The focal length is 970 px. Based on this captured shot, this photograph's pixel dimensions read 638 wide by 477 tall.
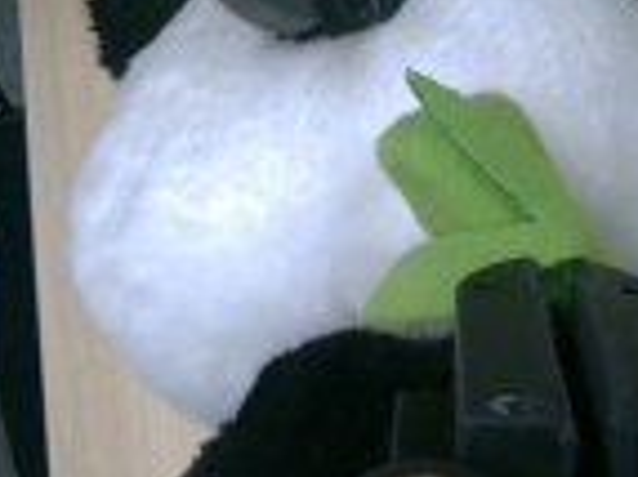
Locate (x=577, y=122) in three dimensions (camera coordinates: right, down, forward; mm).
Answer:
(36, -16, 131)

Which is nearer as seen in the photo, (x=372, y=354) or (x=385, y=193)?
(x=372, y=354)

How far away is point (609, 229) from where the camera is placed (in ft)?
0.41

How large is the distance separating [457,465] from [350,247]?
0.227ft

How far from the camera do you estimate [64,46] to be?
31.0cm

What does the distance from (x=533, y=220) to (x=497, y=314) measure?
0.070 feet

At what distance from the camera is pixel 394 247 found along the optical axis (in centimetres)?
12.7

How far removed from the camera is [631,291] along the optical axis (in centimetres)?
9.5

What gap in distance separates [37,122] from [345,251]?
0.19m

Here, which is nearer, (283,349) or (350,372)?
(350,372)

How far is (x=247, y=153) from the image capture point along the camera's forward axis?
0.15m

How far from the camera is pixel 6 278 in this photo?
1.261ft

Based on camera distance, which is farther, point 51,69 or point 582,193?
point 51,69

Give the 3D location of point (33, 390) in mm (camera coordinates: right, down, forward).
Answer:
(-101, 55, 365)

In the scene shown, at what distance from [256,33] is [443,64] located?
0.03 metres

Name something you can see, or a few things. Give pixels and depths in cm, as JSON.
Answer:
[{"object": "green sprig", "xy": [479, 167], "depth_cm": 11.6}]

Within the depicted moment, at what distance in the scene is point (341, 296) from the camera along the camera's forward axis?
0.14 meters

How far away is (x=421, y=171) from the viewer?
0.12 m
